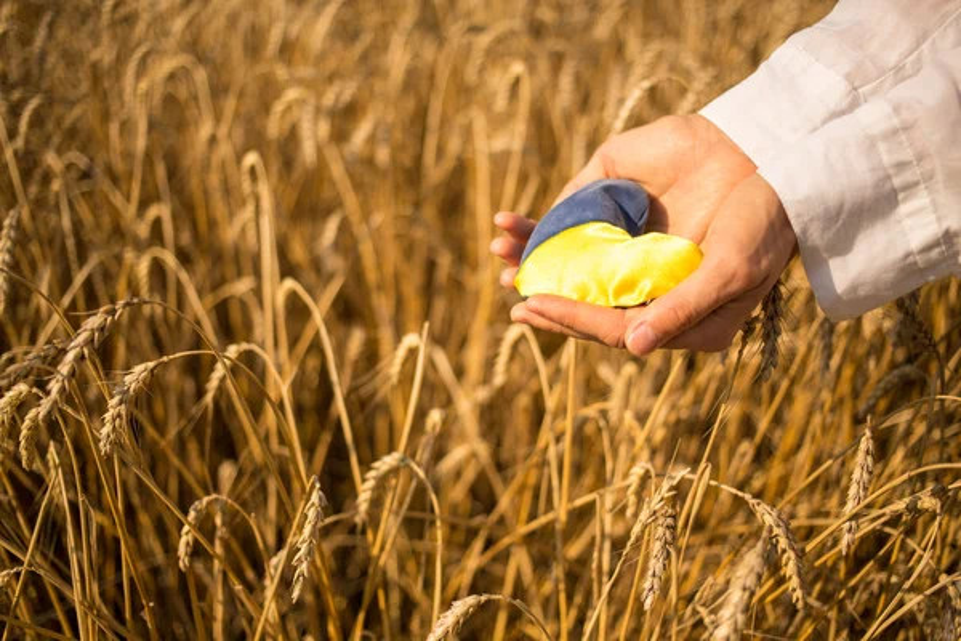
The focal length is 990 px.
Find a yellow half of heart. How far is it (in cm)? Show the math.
Location: (607, 265)
Edges: (518, 271), (700, 260)
Size in pixels = √((700 - 518)² + (271 - 260)²) = 182 px
Physical size ≈ 10.9 cm
Distance = focal length · physical size / size in pixels = 990 · 10.9 / 182 = 59.3 cm
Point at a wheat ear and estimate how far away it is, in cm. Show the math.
Location: (69, 372)
Edges: (21, 459), (128, 298)
Size in pixels = √((128 - 21)² + (459 - 298)²) = 193 px
Physical size ≈ 9.3 cm
Distance = focal length · physical size / size in pixels = 990 · 9.3 / 193 = 47.7 cm
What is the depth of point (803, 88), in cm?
60.0
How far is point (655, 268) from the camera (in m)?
0.575
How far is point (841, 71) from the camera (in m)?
0.591
